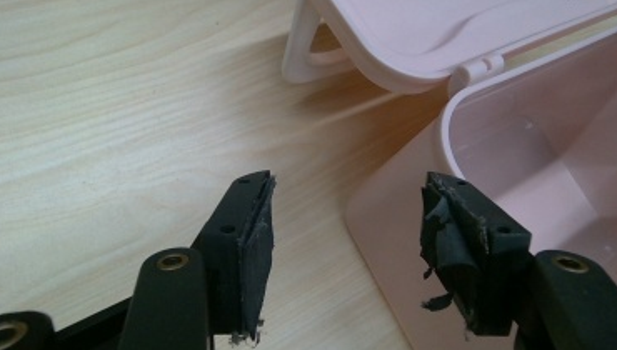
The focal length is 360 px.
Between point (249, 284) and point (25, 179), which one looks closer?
point (249, 284)

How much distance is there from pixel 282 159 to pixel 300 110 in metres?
0.040

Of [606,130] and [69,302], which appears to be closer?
[69,302]

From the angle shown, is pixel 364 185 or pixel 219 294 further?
pixel 364 185

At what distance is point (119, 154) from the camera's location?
22.4cm

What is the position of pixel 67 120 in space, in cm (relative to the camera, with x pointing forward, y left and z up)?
(22.3, 14.6, 3.3)

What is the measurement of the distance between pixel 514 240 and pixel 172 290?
0.066 meters

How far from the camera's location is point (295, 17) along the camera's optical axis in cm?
18.9

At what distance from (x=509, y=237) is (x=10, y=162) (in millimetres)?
252

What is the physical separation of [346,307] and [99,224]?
15.5 cm

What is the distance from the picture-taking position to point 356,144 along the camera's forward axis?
0.265 m

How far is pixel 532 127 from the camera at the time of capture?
305 millimetres

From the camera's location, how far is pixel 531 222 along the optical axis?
0.277 metres

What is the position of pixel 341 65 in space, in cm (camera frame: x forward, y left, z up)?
(25.9, -2.3, 7.8)

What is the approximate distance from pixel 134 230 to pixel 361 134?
0.164m

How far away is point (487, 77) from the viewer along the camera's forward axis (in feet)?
0.457

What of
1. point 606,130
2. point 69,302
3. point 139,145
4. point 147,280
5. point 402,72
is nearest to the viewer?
point 147,280

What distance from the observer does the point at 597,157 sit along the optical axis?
27.6 cm

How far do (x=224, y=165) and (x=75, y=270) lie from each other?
0.331 ft

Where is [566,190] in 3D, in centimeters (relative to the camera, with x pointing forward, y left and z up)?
(29.3, -21.4, -1.3)

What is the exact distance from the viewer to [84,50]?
9.44 inches

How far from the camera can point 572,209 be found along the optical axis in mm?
288

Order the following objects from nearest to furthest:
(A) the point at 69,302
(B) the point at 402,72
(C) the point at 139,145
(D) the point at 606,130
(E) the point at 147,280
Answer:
(E) the point at 147,280, (B) the point at 402,72, (A) the point at 69,302, (C) the point at 139,145, (D) the point at 606,130
